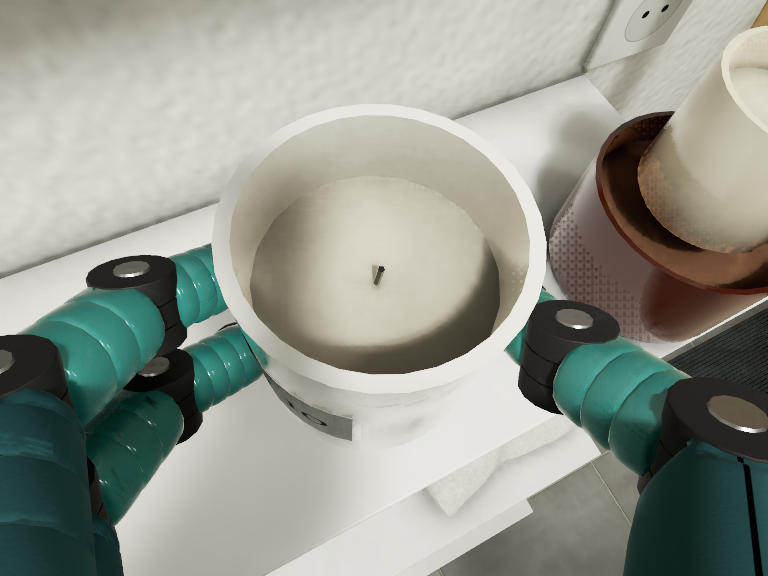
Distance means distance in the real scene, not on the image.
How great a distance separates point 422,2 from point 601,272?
7.16 inches

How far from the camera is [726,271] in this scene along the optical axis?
0.911 ft

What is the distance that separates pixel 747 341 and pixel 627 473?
1.802ft

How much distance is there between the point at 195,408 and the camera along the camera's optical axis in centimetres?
11.3

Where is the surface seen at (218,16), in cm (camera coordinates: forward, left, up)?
(23.6, 7.7, 12.7)

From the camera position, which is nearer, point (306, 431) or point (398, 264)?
point (398, 264)

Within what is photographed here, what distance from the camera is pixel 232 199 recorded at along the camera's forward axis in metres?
0.09

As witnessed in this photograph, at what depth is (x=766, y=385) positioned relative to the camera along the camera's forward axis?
4.503 ft

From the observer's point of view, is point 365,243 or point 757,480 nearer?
point 757,480

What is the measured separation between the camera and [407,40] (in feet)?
0.99

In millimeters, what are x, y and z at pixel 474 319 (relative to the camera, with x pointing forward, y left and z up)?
(106, -19, -7)

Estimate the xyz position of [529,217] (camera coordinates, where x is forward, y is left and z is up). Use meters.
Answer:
(0.094, -0.027, 0.013)

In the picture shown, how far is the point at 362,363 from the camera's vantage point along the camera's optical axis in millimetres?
101

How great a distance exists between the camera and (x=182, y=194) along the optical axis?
323mm

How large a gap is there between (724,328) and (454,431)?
4.907ft

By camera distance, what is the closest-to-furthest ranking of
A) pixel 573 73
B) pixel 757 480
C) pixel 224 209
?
pixel 757 480 < pixel 224 209 < pixel 573 73

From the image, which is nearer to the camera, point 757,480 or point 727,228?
point 757,480

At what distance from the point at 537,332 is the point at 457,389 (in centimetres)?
2.4

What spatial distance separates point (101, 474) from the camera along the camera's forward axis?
0.09 meters

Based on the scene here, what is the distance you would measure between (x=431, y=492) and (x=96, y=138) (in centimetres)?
48.0

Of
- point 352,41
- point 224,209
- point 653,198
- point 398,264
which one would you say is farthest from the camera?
point 352,41

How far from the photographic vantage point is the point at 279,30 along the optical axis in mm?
257

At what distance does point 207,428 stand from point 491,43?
0.985 ft
